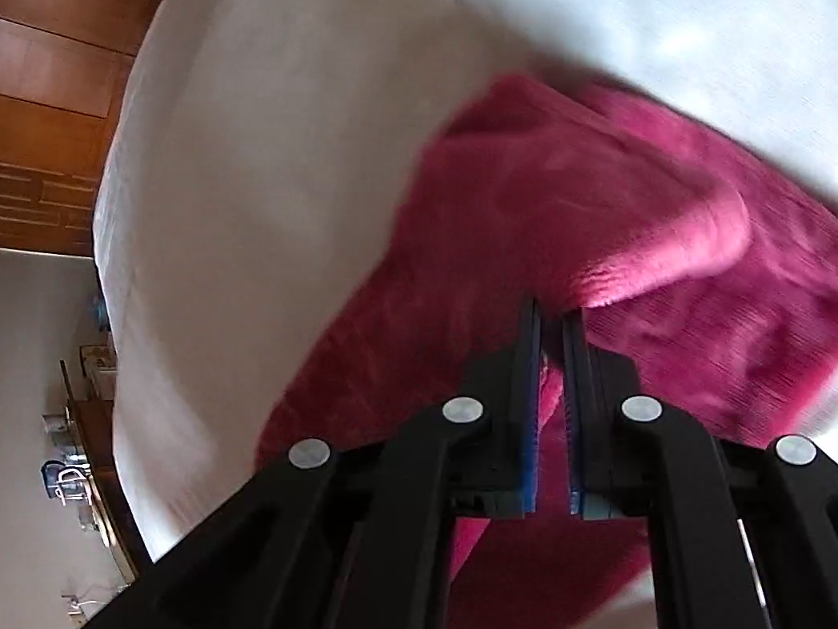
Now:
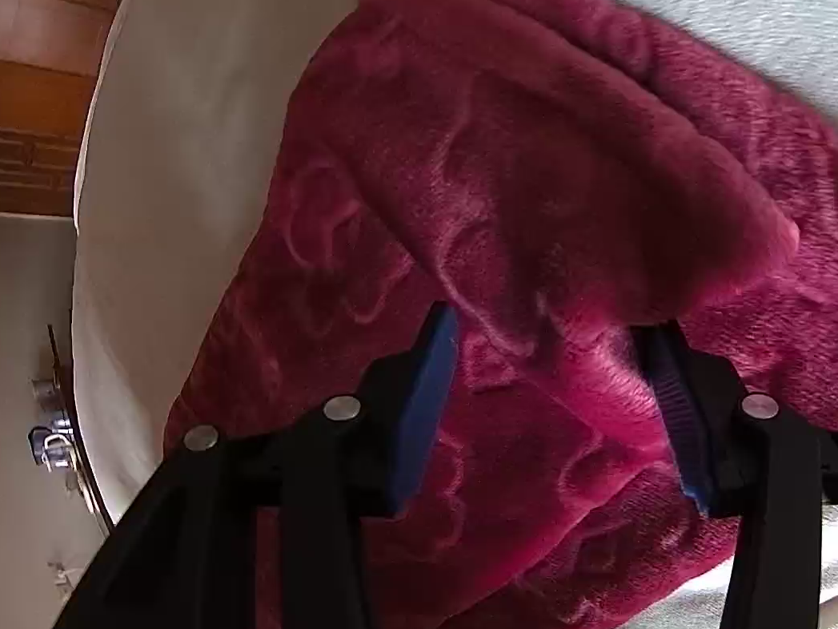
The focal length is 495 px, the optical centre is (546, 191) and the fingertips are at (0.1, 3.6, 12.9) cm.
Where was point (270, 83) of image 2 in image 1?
[377, 144]
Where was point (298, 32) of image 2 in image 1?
[414, 108]
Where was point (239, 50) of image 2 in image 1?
[345, 117]
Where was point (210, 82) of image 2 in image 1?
[318, 141]
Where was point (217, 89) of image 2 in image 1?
[325, 147]
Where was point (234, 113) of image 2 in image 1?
[345, 168]
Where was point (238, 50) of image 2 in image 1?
[344, 116]
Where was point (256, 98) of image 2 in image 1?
[363, 155]
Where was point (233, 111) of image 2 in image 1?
[344, 167]
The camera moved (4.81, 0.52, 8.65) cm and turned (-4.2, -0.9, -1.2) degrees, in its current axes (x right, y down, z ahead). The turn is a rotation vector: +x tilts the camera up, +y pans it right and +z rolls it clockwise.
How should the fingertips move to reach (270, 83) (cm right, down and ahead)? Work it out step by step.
In image 1: (377, 144)
Lens distortion: too large to triangulate
Estimated depth: about 22.0 cm
Right of the camera: about -14.1 cm
Down from the camera: about -5.5 cm
Offset = (right, down, depth) - fingertips = (-14.1, -5.5, 22.0) - (0.1, 3.6, 12.9) = (-14.2, -9.1, 9.1) cm
Between the fingers? no
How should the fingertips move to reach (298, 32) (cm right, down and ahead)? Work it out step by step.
In image 1: (414, 108)
Lens distortion: too large to triangulate
Estimated depth: about 21.3 cm
Right of the camera: about -12.3 cm
Down from the camera: about -7.9 cm
Offset = (right, down, depth) - fingertips = (-12.3, -7.9, 21.3) - (0.1, 3.6, 12.9) = (-12.4, -11.5, 8.4) cm
Between the fingers? no
